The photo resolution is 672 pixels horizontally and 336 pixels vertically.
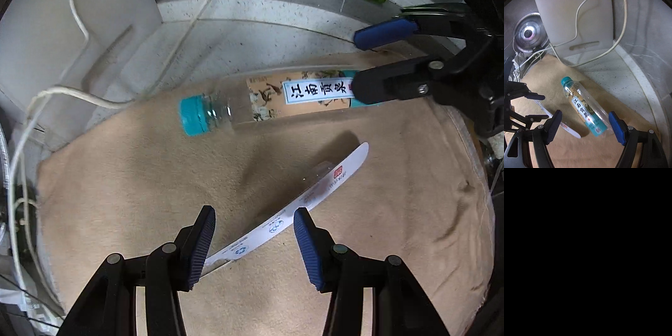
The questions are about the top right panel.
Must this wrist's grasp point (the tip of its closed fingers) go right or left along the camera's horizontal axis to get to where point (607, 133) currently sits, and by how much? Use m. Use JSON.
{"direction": "right", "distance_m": 0.051}

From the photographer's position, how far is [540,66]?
12.55 inches

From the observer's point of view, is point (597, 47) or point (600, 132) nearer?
point (600, 132)

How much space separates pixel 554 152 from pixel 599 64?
1.076 ft

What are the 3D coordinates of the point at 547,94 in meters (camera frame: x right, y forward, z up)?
(-0.135, 0.238, -0.033)

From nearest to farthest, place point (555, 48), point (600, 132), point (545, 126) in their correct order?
point (545, 126) → point (600, 132) → point (555, 48)

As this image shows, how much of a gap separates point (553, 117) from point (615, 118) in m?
0.08

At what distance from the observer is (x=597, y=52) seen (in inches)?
13.79

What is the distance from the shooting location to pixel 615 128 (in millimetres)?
83

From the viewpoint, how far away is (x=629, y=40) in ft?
0.75

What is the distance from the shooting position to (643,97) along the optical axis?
20.8 cm

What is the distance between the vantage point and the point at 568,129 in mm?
164

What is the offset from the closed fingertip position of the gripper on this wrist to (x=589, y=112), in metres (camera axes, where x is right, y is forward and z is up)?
(0.008, 0.018, -0.008)

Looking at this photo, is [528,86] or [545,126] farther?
[528,86]

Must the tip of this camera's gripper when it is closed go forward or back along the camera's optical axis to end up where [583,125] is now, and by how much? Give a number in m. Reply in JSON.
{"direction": "forward", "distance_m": 0.052}

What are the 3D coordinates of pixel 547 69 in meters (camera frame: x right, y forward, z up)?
(-0.171, 0.303, 0.066)

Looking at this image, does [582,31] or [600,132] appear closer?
[600,132]

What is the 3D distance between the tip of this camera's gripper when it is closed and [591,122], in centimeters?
2.9

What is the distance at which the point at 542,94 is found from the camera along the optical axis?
0.24m

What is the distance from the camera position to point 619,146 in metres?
0.13

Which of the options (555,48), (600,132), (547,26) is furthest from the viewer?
(555,48)

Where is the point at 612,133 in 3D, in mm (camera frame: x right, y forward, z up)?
(61, 156, -116)

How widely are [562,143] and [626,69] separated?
1.052 ft

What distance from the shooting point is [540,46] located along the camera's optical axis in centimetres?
44.0

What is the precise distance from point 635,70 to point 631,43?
0.10m

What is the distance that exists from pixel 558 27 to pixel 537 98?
26.5 centimetres

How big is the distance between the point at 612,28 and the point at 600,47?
11.0 centimetres
